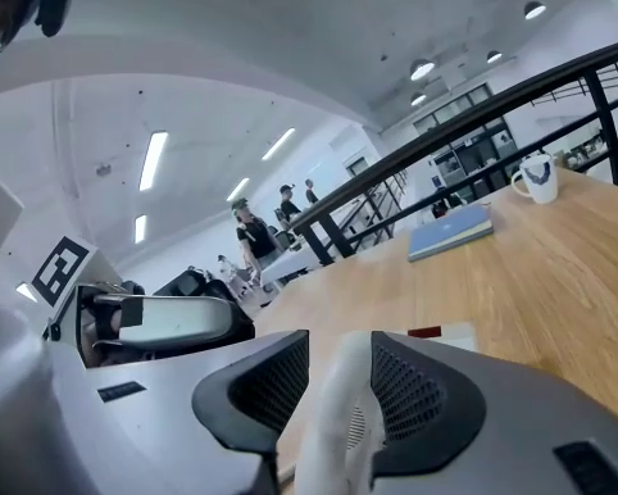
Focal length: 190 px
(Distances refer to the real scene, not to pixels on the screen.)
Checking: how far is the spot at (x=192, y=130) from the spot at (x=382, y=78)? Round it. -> ~4.16 m
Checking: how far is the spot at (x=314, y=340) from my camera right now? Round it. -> ~0.45 m
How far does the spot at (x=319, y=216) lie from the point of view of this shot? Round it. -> ~0.93 m
